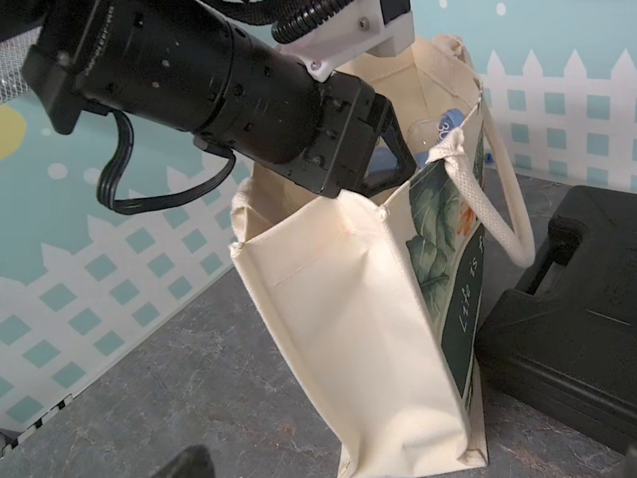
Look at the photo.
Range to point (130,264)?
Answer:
724 millimeters
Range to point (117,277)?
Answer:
720 millimeters
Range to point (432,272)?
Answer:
259 millimeters
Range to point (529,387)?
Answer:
314 millimeters
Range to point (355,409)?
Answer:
329 millimeters
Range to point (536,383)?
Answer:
301 millimeters
